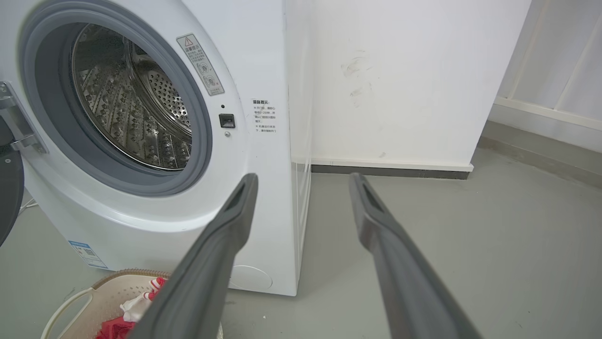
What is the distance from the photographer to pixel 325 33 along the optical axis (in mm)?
791

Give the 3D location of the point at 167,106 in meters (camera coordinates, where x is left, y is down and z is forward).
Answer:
(0.443, -0.203, 0.779)

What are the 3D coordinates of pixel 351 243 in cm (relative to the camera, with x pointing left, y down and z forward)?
(-17.0, 24.8, 75.3)

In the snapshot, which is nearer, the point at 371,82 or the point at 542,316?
the point at 542,316

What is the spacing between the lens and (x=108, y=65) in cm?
58.4

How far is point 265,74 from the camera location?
0.976 ft

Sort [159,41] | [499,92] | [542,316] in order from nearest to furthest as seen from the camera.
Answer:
1. [159,41]
2. [542,316]
3. [499,92]

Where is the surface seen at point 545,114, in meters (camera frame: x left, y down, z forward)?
(-1.273, -0.268, 1.137)

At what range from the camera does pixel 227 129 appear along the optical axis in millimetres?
370

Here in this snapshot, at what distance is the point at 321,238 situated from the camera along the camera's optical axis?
2.544ft

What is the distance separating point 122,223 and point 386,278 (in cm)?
61.2

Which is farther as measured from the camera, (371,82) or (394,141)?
(394,141)

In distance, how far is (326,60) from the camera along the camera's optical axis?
836mm

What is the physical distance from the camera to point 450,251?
2.348 ft

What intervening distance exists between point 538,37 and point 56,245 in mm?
2192

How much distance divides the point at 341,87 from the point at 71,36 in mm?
750

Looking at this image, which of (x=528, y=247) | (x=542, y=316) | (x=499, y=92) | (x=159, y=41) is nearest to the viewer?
(x=159, y=41)

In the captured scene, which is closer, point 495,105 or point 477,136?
point 477,136

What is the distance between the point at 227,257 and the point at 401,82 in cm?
91.9

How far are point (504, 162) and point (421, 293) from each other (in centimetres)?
145.4

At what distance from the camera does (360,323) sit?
0.552m

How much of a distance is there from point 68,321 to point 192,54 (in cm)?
74.9

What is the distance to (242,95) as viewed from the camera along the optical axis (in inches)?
12.41
